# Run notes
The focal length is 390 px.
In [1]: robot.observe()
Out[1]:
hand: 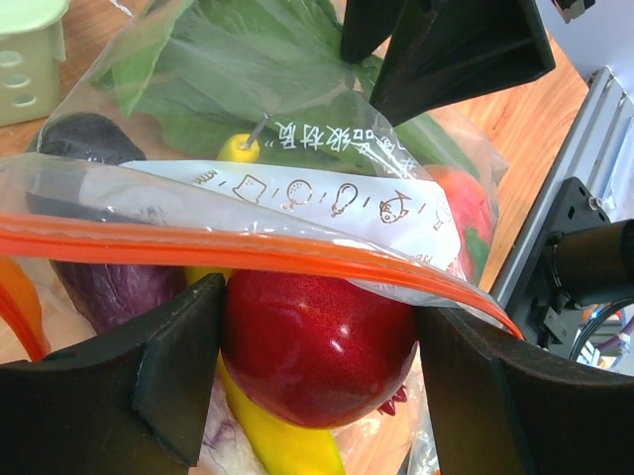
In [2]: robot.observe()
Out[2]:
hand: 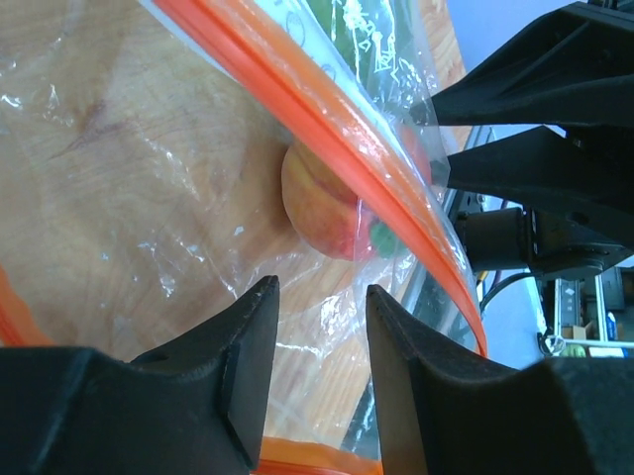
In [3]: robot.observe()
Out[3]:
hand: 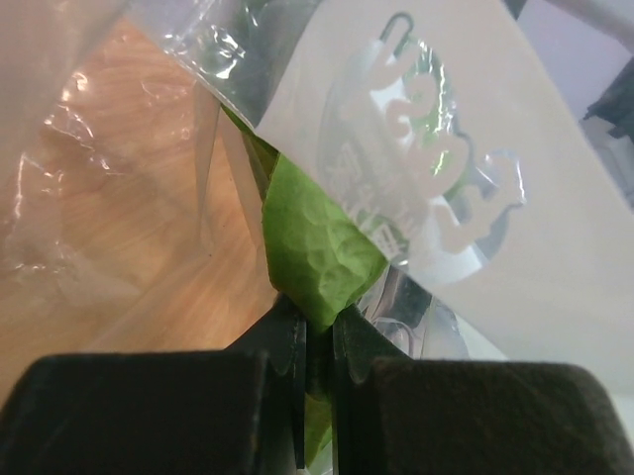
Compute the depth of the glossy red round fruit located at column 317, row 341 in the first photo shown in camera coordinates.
~10.9 cm
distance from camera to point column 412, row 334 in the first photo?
~12.7 cm
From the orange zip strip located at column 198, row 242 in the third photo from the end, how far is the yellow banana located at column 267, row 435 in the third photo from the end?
~9.2 cm
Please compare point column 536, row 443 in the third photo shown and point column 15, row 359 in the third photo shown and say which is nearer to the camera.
point column 536, row 443 in the third photo shown
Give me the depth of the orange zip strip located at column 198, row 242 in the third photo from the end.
~9.0 cm
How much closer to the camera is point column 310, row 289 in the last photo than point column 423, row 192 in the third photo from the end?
3.6 cm
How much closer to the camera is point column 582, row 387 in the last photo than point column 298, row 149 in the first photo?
11.2 cm
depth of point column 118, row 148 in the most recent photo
~38.8 cm
